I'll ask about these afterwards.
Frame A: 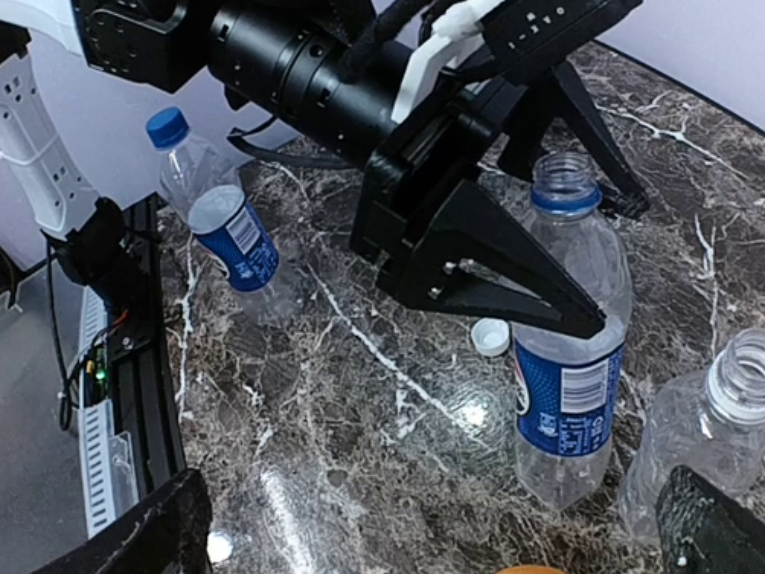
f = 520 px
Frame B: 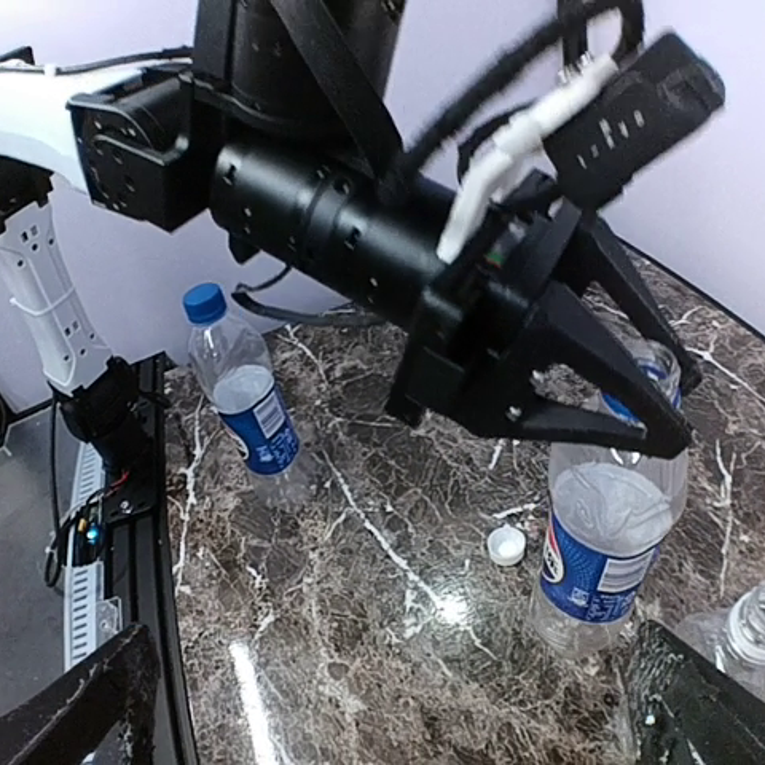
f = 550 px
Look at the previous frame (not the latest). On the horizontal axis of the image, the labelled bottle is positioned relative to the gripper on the right.
